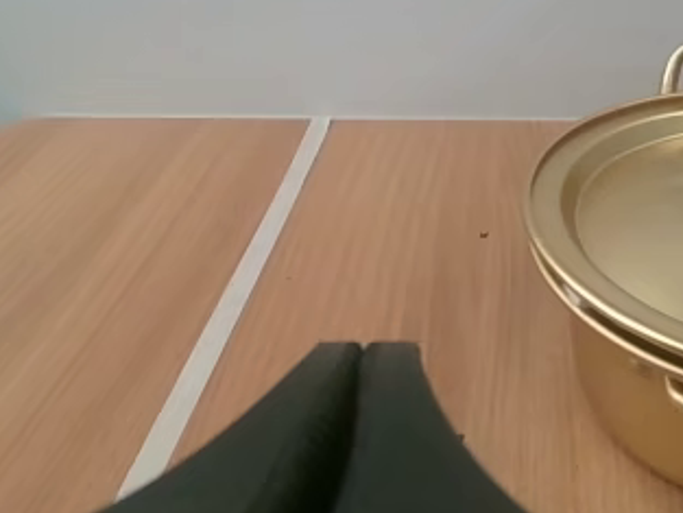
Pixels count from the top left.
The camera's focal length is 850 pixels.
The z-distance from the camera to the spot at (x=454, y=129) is 48.5 centimeters.
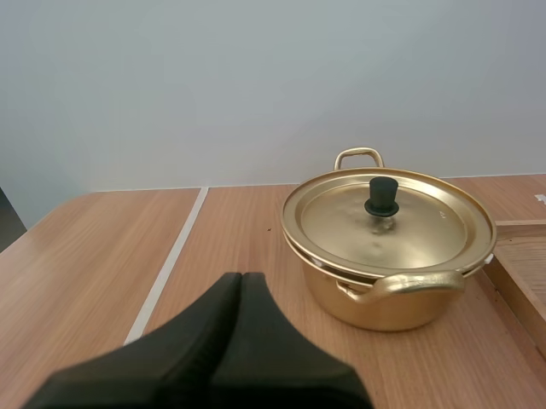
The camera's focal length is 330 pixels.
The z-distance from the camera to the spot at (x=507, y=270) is 27.9 centimeters.
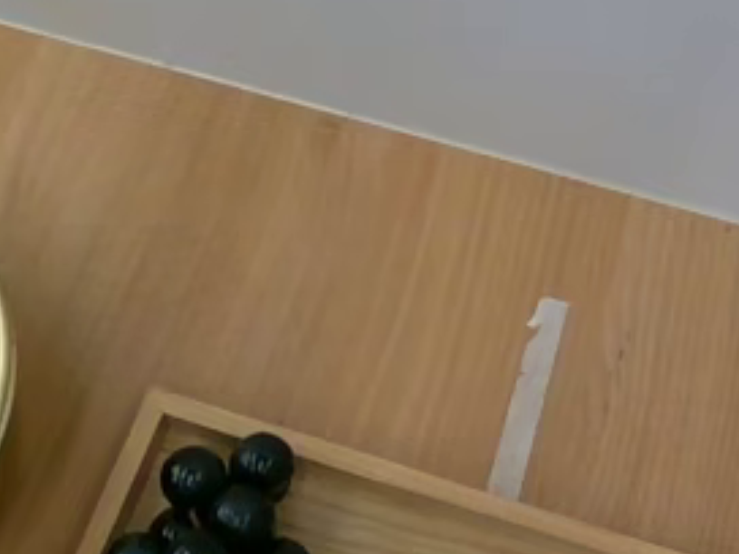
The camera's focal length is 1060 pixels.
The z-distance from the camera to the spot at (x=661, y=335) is 41.0 centimeters.
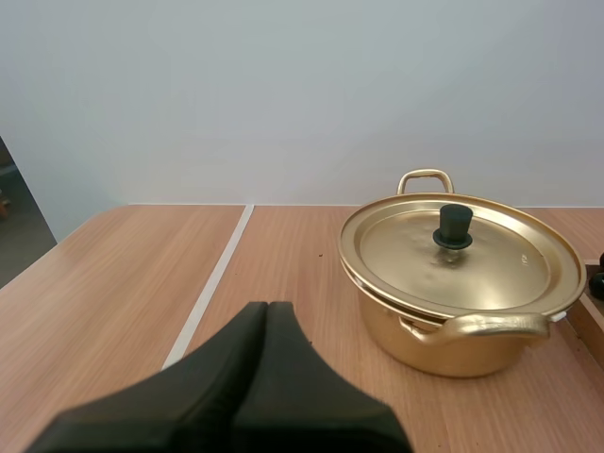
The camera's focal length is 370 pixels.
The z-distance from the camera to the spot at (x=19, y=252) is 185.6 centimeters.
